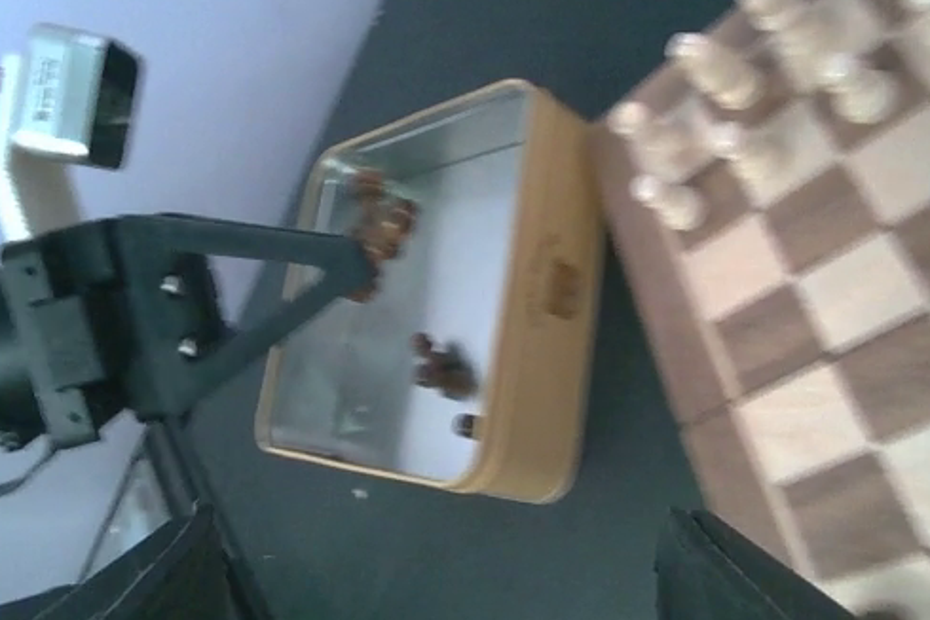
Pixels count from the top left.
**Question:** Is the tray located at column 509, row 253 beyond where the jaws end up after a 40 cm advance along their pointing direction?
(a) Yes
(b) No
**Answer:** b

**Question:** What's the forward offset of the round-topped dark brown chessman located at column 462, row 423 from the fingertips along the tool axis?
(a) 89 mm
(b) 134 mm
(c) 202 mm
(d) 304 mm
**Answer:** c

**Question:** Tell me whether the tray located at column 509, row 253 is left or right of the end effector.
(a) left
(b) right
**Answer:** b

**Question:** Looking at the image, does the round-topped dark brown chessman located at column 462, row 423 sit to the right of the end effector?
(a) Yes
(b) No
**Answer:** a

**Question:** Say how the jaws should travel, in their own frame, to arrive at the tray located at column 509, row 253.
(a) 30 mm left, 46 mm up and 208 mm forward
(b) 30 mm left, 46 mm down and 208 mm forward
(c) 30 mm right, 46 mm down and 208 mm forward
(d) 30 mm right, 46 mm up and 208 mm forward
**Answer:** c

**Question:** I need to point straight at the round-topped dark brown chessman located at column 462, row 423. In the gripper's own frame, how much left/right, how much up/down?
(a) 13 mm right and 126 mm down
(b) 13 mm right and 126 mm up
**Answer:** a

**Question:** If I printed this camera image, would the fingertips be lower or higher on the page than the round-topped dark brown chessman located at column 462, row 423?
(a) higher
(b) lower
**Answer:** b

